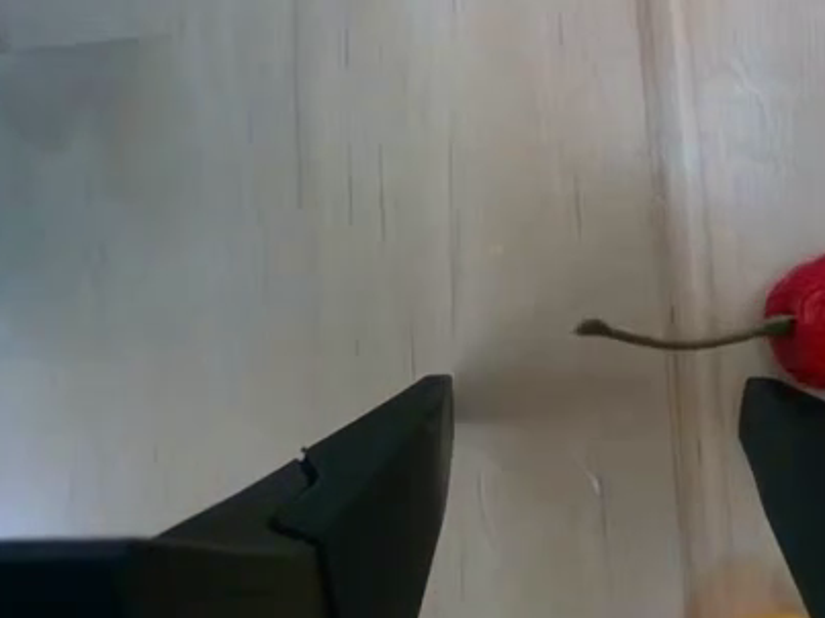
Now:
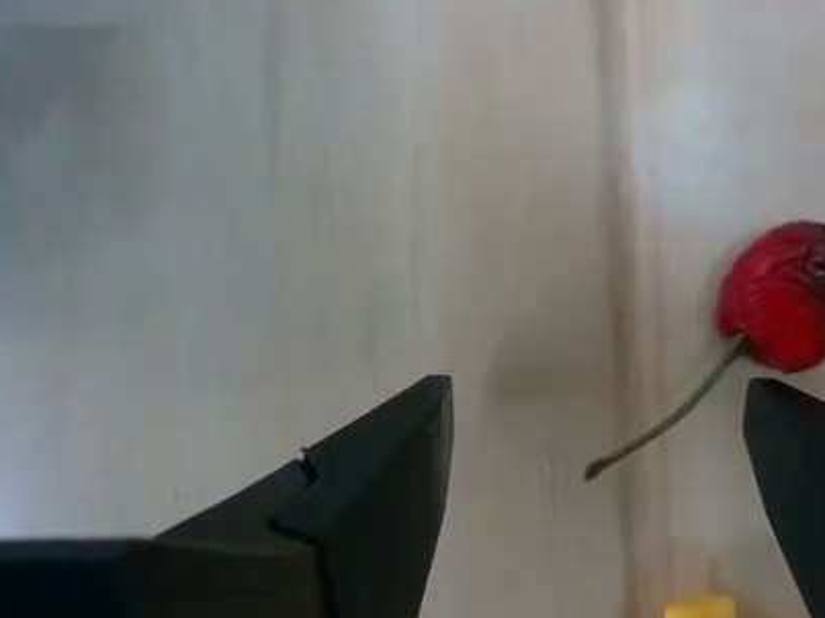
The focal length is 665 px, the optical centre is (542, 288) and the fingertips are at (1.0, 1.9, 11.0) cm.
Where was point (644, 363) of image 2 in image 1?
[699, 370]
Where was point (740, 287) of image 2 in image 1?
[801, 298]
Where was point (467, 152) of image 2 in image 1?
[504, 154]
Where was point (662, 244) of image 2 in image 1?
[715, 245]
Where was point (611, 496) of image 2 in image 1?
[668, 506]
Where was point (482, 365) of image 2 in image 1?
[520, 372]
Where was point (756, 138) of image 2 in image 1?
[814, 129]
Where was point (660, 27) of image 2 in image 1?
[708, 15]
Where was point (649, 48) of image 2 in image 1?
[698, 37]
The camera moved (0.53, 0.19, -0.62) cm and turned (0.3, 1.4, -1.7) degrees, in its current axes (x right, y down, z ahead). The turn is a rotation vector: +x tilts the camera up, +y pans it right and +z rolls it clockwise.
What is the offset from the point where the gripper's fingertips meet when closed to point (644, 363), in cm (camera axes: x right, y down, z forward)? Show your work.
Match in image 1: (699, 370)
Lens distortion: small
With the camera's turn undone = (699, 370) rotated by (-0.3, -1.4, 1.7) degrees = (680, 377)
Parallax in x = 680 − 644 = 36 px
Pixels from centre = 680 − 542 = 138 px
Depth = (focal length × move right − pixels from centre × move ahead) / parallax = (665 × 0.53 − 138 × (-0.62)) / 36 = (352.45 − (-85.56)) / 36 = 438.01 / 36 = 12.2 cm
Right of the camera = (x − centre x) × depth / focal length = (644 − 542) × 12.2 / 665 = 1.9 cm
Down from the camera = (y − centre y) × depth / focal length = (363 − 288) × 12.2 / 665 = 1.4 cm
From the fingertips = (right, down, depth) − fingertips = (1.9, 1.4, 12.2) − (1.0, 1.9, 11.0) = (0.9, -0.5, 1.2) cm
Between the fingers? maybe
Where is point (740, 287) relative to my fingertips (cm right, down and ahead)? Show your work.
Match in image 1: (801, 298)
Lens distortion: small
With the camera's turn undone = (801, 298) rotated by (-0.3, -1.4, 1.7) degrees = (782, 309)
Parallax in x = 782 − 740 = 42 px
Pixels from centre = 782 − 542 = 240 px
Depth = (focal length × move right − pixels from centre × move ahead) / parallax = (665 × 0.53 − 240 × (-0.62)) / 42 = (352.45 − (-148.8)) / 42 = 501.25 / 42 = 11.9 cm
Right of the camera = (x − centre x) × depth / focal length = (740 − 542) × 11.9 / 665 = 3.5 cm
Down from the camera = (y − centre y) × depth / focal length = (287 − 288) × 11.9 / 665 = 0.0 cm
From the fingertips = (right, down, depth) − fingertips = (3.5, 0.0, 11.9) − (1.0, 1.9, 11.0) = (2.5, -1.9, 0.9) cm
Between the fingers? no
